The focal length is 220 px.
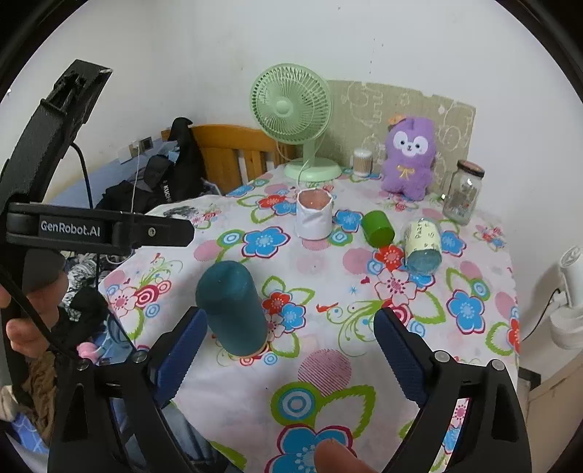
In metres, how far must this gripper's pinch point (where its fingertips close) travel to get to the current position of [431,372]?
0.085

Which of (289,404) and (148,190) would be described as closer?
(289,404)

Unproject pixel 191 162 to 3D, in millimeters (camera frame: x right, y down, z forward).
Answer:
(-469, -411, 936)

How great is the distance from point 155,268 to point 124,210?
0.813 metres

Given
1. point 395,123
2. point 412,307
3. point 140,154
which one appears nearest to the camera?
point 412,307

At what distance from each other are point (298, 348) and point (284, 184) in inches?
17.86

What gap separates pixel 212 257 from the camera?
0.384 meters

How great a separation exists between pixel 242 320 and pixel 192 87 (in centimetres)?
114.7

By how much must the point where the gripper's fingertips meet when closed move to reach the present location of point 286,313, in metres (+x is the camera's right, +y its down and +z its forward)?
(-0.006, 0.050, 0.159)

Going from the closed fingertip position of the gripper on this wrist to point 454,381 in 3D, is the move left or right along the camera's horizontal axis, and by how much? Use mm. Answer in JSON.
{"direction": "right", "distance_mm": 56}

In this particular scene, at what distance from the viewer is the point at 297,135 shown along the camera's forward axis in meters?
0.508

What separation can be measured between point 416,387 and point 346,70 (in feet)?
2.339

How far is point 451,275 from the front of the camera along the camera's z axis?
31.1 centimetres

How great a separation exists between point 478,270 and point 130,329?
0.605m

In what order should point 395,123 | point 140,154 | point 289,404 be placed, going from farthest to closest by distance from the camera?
point 140,154
point 395,123
point 289,404

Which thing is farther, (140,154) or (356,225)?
(140,154)

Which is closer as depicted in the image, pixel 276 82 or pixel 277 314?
pixel 277 314

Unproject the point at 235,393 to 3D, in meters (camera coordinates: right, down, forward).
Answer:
(-0.061, 0.161, 0.206)

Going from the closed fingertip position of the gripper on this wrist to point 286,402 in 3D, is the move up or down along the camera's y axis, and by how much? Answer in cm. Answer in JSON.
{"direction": "down", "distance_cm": 12.7}

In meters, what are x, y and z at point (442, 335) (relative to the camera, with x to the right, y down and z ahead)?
(0.205, 0.117, 0.235)

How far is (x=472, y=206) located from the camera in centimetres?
37.7

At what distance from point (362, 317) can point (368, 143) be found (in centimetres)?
53.4

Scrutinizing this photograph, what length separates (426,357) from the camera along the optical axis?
6.9 cm

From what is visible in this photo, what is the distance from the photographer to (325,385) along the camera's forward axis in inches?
8.31

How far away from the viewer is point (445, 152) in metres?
0.463

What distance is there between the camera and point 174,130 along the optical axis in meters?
0.913

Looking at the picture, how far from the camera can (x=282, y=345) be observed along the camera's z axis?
253 mm
